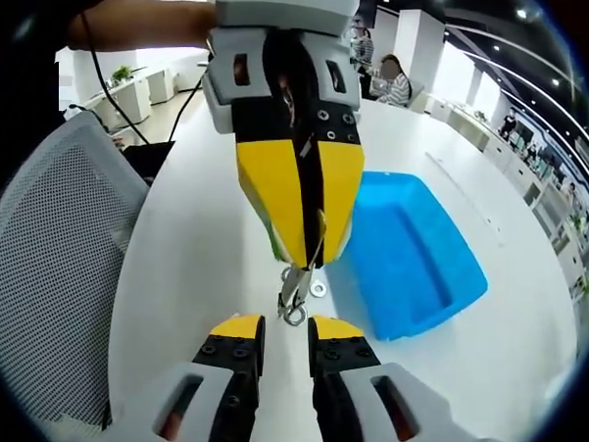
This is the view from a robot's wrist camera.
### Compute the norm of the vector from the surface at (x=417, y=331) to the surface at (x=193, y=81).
4.68 meters

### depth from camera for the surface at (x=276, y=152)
0.07 meters

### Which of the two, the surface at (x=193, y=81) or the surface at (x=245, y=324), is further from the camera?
The surface at (x=193, y=81)

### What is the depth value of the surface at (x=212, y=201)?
0.24 meters

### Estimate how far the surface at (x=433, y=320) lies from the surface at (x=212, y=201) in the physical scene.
0.25 meters

